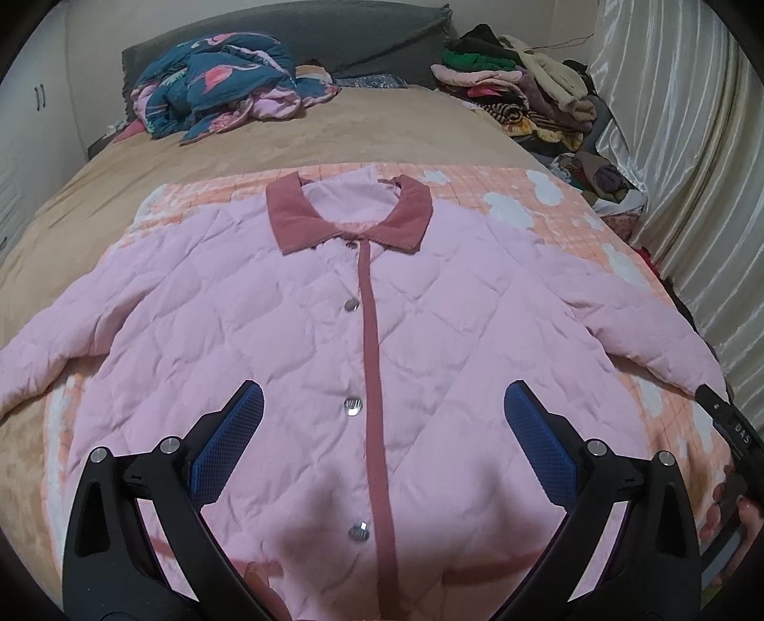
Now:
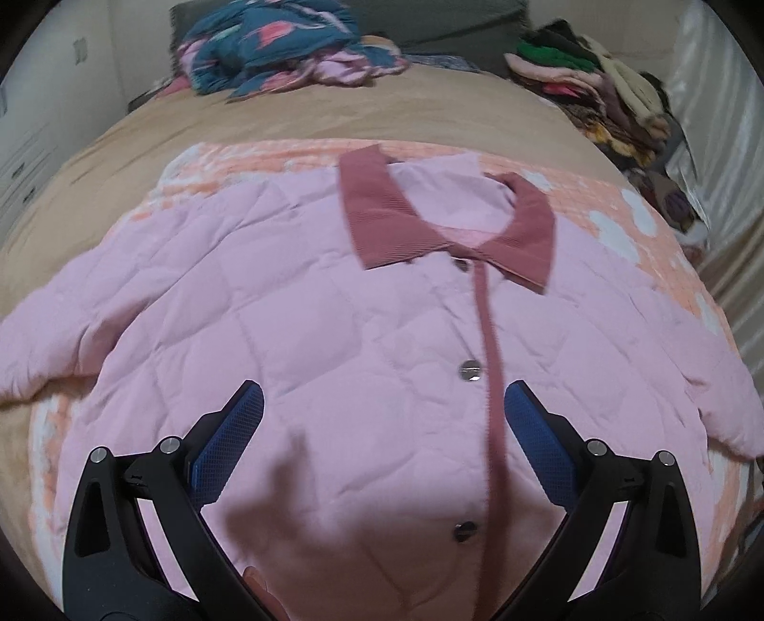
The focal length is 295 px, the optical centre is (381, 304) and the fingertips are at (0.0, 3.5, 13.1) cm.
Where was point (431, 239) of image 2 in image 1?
[328, 231]
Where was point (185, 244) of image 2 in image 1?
[167, 255]
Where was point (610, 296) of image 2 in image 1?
[482, 250]
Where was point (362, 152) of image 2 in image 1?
[285, 179]
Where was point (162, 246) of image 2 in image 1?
[151, 258]
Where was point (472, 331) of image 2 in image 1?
[352, 282]
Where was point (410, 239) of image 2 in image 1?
[313, 233]
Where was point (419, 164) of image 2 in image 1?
[327, 181]
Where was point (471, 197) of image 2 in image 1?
[365, 198]
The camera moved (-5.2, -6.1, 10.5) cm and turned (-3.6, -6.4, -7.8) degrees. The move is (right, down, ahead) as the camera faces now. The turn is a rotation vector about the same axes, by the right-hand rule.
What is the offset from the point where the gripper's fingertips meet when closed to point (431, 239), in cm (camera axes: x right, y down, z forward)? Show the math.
Match in image 1: (328, 231)
Lens distortion: small
Corrected for the turn = (328, 231) rotated by (3.6, 6.4, 7.8) degrees = (372, 208)
Parallax in x = 372 - 431 = -59 px
Pixels from centre = 372 - 381 = -9 px
Depth = (focal length * move right - pixels from centre * move ahead) / parallax = (295 * (-5.2) - (-9) * 10.5) / (-59) = (-1534 - (-94.5)) / (-59) = -1439.5 / (-59) = 24.4 cm
Right of the camera ~ 4.3 cm
Down from the camera ~ -5.5 cm
From the fingertips = (right, down, depth) - fingertips = (4.3, -5.5, 24.4) - (0.0, 3.5, 13.1) = (4.3, -9.0, 11.3) cm
Would the fingertips close on that exact spot? no
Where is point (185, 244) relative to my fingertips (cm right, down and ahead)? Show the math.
Match in image 1: (167, 255)
Lens distortion: too large to triangulate
Depth ~ 21.5 cm
Right of the camera ~ -17.3 cm
Down from the camera ~ -5.3 cm
From the fingertips = (right, down, depth) - fingertips = (-17.3, -5.3, 21.5) - (0.0, 3.5, 13.1) = (-17.3, -8.8, 8.4) cm
Would the fingertips close on that exact spot? no
